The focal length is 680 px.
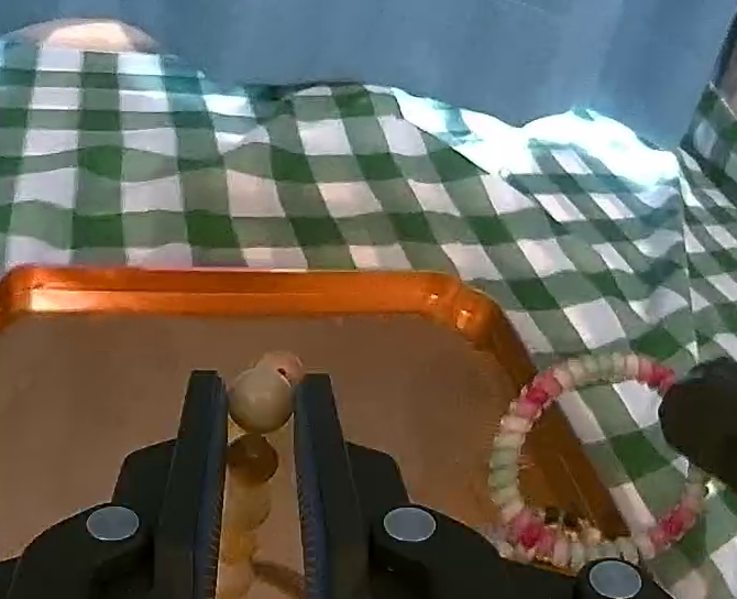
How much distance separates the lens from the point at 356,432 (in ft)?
0.939

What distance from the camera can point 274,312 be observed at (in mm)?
320

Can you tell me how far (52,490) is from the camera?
0.219 metres

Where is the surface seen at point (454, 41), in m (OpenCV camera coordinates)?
(0.066, -0.181, 0.457)

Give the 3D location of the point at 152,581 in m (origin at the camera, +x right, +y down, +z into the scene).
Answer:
(-0.026, 0.036, 0.077)

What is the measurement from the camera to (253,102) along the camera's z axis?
452 mm

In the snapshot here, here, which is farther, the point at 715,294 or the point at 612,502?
the point at 715,294

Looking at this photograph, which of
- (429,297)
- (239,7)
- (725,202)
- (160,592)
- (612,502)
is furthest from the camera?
(725,202)

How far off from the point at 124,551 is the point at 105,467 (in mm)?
175

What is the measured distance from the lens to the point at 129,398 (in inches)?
10.30

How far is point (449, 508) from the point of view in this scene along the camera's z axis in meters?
0.270

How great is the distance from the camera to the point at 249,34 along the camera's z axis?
16.21 inches

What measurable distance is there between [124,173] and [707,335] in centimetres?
38.2

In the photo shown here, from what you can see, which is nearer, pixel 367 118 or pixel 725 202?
pixel 367 118

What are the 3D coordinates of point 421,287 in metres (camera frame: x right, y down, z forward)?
(0.028, -0.006, 0.350)

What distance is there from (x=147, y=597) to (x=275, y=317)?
24.8cm

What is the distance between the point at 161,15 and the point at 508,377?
0.331m

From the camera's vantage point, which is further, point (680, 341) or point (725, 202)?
point (725, 202)

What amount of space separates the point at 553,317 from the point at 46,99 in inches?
13.67

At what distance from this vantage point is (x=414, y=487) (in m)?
0.273

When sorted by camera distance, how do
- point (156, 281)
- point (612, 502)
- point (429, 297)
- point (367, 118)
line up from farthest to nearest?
1. point (367, 118)
2. point (429, 297)
3. point (156, 281)
4. point (612, 502)

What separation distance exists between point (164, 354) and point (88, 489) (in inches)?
2.95

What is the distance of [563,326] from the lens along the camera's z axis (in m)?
0.377
